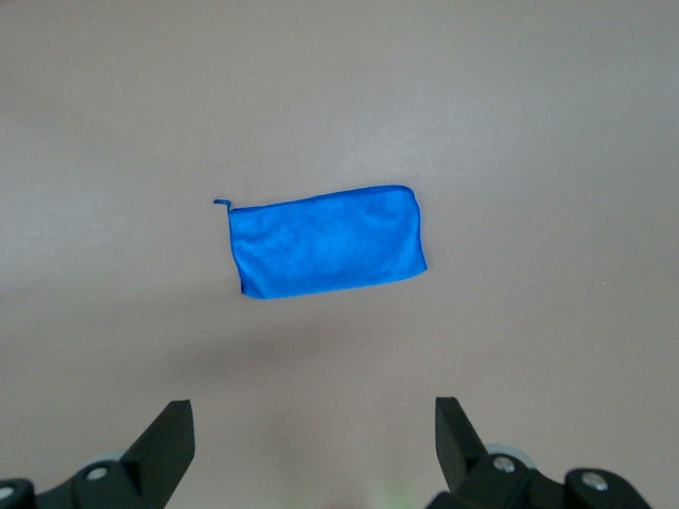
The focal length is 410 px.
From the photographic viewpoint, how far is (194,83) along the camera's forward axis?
618 millimetres

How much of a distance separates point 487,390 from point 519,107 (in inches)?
17.66

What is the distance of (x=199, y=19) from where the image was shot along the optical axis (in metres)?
0.607

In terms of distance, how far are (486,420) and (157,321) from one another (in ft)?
1.856

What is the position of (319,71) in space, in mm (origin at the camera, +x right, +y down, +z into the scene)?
(-33, -276, 612)

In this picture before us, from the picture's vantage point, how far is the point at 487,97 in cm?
61.1

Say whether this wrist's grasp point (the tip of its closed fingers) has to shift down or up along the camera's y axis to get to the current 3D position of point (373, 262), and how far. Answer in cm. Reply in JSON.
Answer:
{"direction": "up", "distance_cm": 5.0}

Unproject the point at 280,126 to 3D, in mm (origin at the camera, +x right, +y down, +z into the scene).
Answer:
(-94, -197, 625)

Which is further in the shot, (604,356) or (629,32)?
(604,356)

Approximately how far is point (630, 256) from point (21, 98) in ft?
3.202

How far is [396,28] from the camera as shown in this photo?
1.973ft

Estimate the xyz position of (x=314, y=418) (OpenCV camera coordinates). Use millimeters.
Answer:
(-46, 271, 684)

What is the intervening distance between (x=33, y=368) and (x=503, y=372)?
78.2cm

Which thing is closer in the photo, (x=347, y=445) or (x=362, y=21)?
(x=362, y=21)

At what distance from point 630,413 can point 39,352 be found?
38.82 inches

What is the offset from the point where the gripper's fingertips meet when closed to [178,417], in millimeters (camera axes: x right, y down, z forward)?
(-44, -6, -28)

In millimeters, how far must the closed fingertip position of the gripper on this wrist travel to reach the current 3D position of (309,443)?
588

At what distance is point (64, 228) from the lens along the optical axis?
65.1cm

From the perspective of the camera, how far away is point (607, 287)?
644 mm

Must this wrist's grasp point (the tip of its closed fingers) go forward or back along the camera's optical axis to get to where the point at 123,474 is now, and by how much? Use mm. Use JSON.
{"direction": "back", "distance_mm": 59}

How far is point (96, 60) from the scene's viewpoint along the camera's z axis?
2.025 ft

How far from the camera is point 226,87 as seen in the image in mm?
618

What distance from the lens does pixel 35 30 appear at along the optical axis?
61.4 cm

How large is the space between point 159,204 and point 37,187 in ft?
0.647
